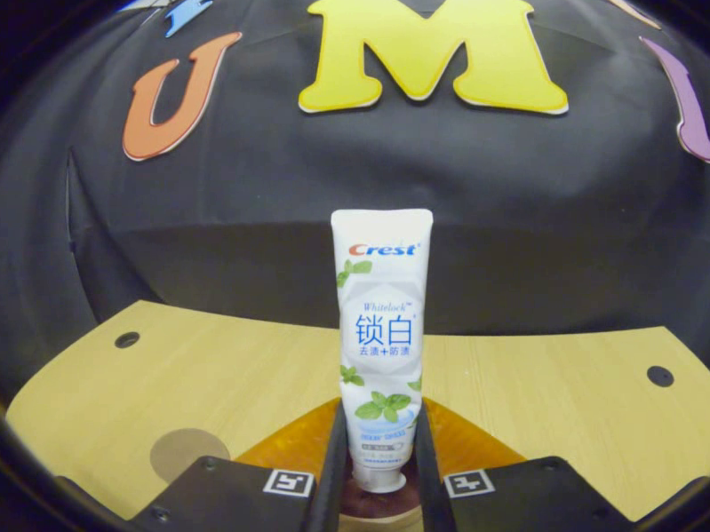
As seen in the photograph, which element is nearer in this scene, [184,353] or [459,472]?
[459,472]

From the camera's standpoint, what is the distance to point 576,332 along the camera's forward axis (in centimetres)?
38.2

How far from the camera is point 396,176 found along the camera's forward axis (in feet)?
1.163

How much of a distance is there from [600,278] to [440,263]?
0.271m

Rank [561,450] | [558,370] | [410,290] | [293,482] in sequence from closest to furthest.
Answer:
[293,482], [410,290], [561,450], [558,370]

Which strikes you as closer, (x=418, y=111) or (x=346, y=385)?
(x=346, y=385)

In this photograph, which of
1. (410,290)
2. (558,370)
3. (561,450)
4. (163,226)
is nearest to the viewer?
(410,290)

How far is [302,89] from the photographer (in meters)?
0.346

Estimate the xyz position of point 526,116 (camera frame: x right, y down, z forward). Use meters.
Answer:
(0.217, -0.229, 0.277)

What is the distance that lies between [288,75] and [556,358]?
64.4 centimetres

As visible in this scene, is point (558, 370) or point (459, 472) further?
point (558, 370)

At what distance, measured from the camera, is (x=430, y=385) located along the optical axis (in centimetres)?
31.8

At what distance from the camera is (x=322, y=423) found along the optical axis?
0.106 metres

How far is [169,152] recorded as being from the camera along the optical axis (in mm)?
422

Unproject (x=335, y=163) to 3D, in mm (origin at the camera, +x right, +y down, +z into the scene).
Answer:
(-29, -158, 369)

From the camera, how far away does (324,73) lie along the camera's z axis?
0.331 metres

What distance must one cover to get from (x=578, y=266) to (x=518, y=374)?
20.3cm

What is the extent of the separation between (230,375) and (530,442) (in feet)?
1.243

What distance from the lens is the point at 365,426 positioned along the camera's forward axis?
0.104 meters

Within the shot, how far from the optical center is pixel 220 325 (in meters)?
0.479

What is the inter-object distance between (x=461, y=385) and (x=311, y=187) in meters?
0.361

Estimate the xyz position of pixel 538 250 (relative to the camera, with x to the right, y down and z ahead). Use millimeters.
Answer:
(255, -29, 339)

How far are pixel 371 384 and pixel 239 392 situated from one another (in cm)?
27.6
